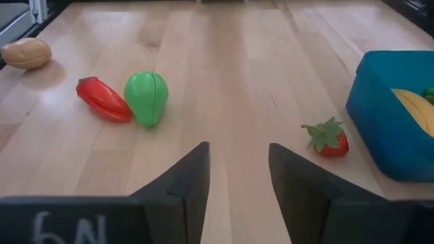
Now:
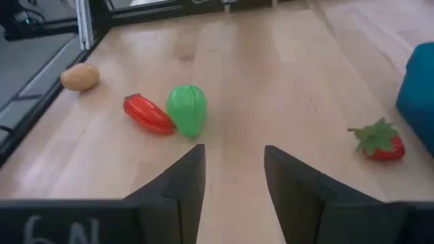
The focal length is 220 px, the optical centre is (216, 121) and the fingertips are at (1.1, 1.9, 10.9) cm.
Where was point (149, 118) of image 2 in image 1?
[105, 104]
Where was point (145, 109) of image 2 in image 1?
[101, 94]
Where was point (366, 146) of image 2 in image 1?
[316, 142]
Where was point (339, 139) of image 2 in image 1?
[293, 135]
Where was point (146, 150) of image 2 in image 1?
[99, 138]
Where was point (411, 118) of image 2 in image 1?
[356, 119]
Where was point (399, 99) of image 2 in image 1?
[348, 101]
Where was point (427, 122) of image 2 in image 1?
[368, 122]
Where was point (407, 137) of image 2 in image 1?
[352, 135]
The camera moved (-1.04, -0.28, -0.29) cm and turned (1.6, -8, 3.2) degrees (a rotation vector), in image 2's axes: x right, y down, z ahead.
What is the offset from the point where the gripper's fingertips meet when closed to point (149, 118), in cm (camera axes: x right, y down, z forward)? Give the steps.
Same point in image 1: (105, 104)
Lens distortion: small
Corrected for the turn = (105, 104) rotated by (-1.6, 8, -3.2) degrees = (141, 116)
Parallax in x = 141 − 149 = -8 px, too small to triangulate
Depth by eye ≈ 27.5 cm
Right of the camera = (x − centre x) × depth ÷ focal length = (149 − 216) × 27.5 ÷ 220 = -8.4 cm
Down from the camera = (y − centre y) × depth ÷ focal length = (118 − 121) × 27.5 ÷ 220 = -0.4 cm
From the fingertips = (right, down, depth) − fingertips = (-8.4, -0.4, 27.5) − (1.1, 1.9, 10.9) = (-9.5, -2.3, 16.6) cm
Between the fingers? no
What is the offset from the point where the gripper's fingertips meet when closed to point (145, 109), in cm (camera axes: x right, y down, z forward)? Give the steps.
Same point in image 1: (101, 94)
Lens distortion: small
Corrected for the turn = (101, 94) rotated by (-1.6, 8, -3.2) degrees = (137, 107)
Parallax in x = 137 − 145 = -8 px, too small to triangulate
Depth by eye ≈ 27.9 cm
Right of the camera = (x − centre x) × depth ÷ focal length = (145 − 216) × 27.9 ÷ 220 = -9.0 cm
Down from the camera = (y − centre y) × depth ÷ focal length = (109 − 121) × 27.9 ÷ 220 = -1.5 cm
From the fingertips = (right, down, depth) − fingertips = (-9.0, -1.5, 27.9) − (1.1, 1.9, 10.9) = (-10.1, -3.4, 17.0) cm
Between the fingers? no
